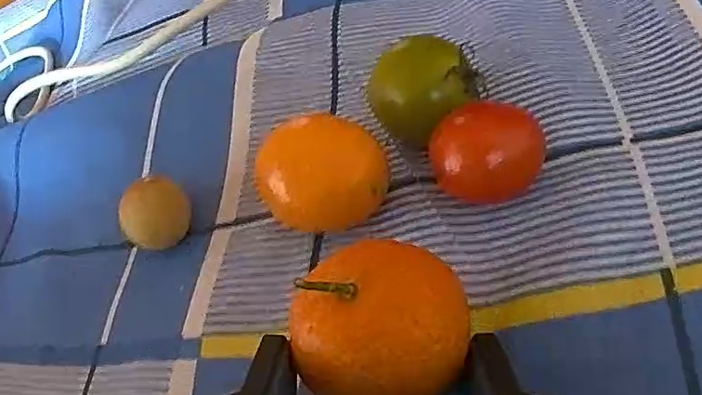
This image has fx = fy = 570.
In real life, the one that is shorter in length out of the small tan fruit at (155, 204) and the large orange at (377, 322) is the small tan fruit.
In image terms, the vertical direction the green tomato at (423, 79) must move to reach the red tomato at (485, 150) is down.
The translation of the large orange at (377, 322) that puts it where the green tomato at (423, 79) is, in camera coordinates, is 13 mm to the right, 57 mm up and 56 mm forward.
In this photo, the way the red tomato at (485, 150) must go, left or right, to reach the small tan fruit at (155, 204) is left.
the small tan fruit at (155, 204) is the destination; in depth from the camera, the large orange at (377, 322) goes farther
